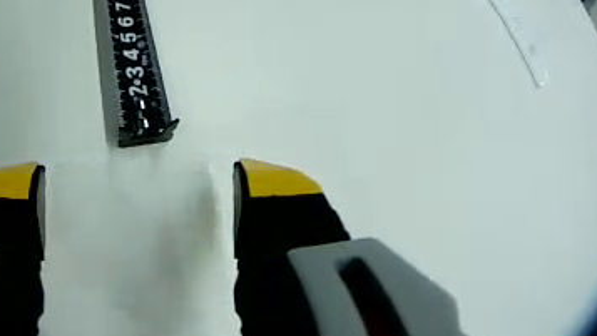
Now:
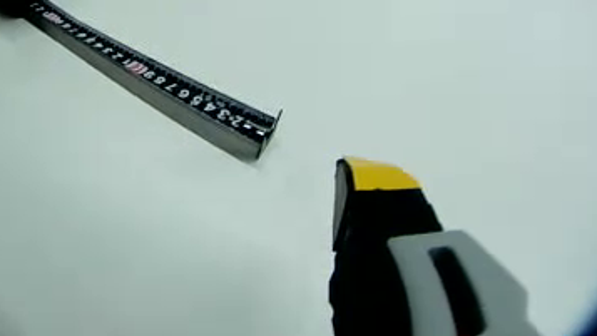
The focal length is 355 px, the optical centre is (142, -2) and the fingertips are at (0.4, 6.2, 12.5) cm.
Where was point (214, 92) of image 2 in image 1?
[151, 45]
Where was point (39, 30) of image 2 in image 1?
out of view
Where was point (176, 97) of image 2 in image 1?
[115, 22]
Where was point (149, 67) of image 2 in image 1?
out of view
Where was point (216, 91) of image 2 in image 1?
[154, 45]
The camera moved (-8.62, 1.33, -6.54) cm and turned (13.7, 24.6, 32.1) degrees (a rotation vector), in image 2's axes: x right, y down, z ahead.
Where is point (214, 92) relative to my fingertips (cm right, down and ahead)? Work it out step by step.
In image 1: (151, 45)
Lens distortion: small
With the camera's turn undone = (151, 45) rotated by (-13.7, -24.6, -32.1) degrees = (48, 171)
Shift in x = 48 - 214 = -166 px
Pixels from centre = 48 - 142 = -94 px
Depth = (focal length * move right - pixels from centre * move ahead) / shift = (355 * (-8.62) - (-94) * (-6.54)) / (-166) = (-3060.1 - 614.76) / (-166) = -3674.86 / (-166) = 22.1 cm
Right of the camera: about 4.7 cm
Down from the camera: about 6.1 cm
Offset = (right, down, depth) - fingertips = (4.7, 6.1, 22.1) - (0.4, 6.2, 12.5) = (4.3, -0.1, 9.6) cm
If I closed now, would that point be between the fingertips? no
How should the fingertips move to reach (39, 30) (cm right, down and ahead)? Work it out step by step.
In image 1: out of view, so can't triangulate
Estimated depth: about 30.0 cm
Right of the camera: about -9.0 cm
Down from the camera: about 2.8 cm
Offset = (right, down, depth) - fingertips = (-9.0, 2.8, 30.0) - (0.4, 6.2, 12.5) = (-9.4, -3.4, 17.5) cm
If I closed now, would that point be between the fingertips? no
